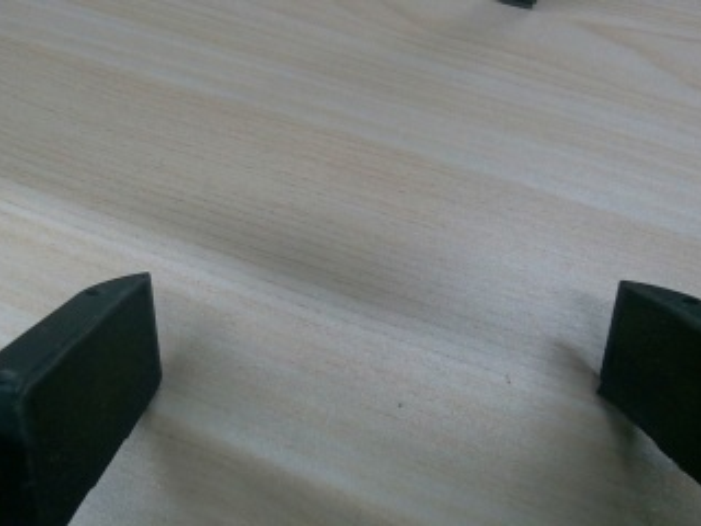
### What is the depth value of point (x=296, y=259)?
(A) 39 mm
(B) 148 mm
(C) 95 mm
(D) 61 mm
(B)

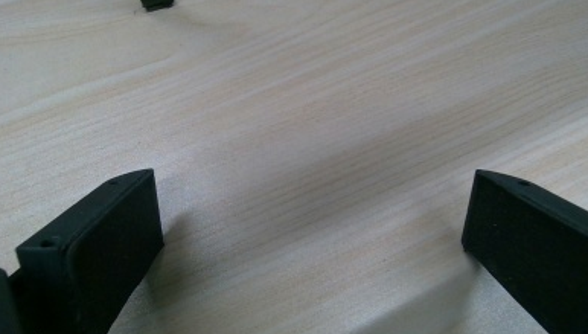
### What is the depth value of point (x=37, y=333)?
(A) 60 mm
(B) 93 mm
(A)

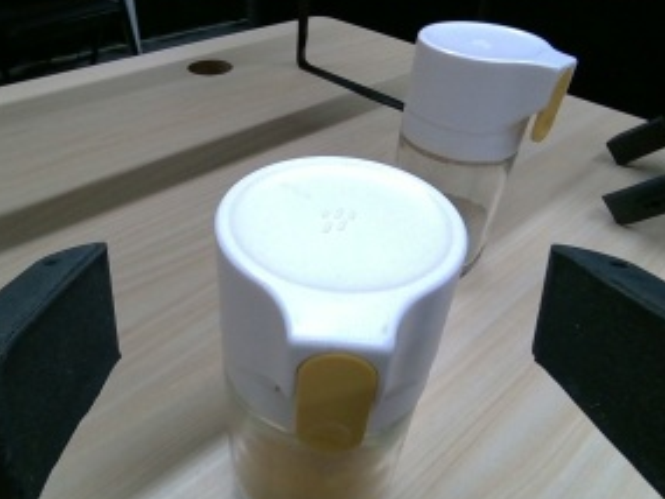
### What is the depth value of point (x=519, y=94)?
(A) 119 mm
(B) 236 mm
(B)

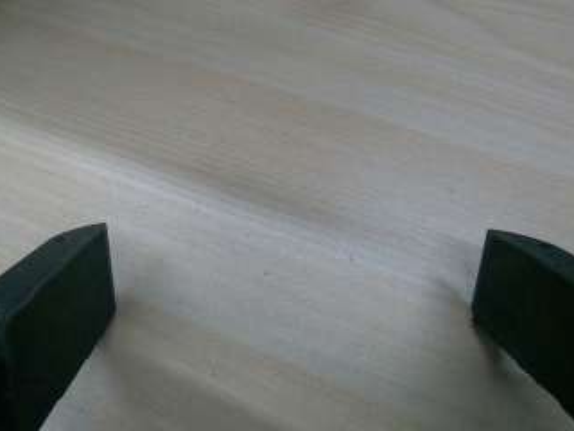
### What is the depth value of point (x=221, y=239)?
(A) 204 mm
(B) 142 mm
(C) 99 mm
(B)

